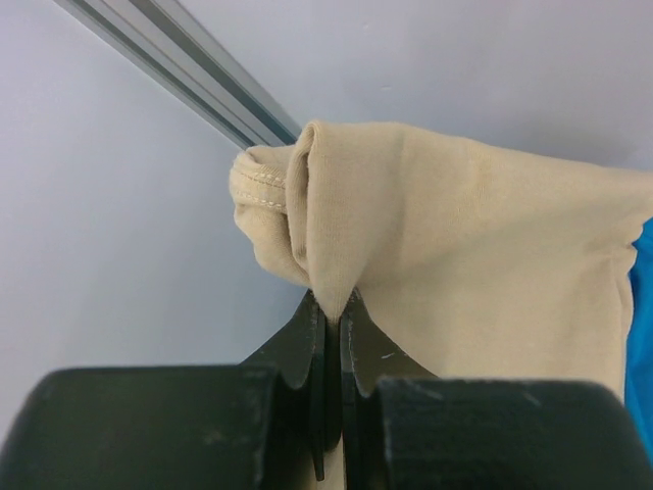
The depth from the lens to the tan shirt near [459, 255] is 16.7 centimeters.
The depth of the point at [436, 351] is 16.5 centimeters.
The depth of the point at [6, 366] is 18.1 centimeters.
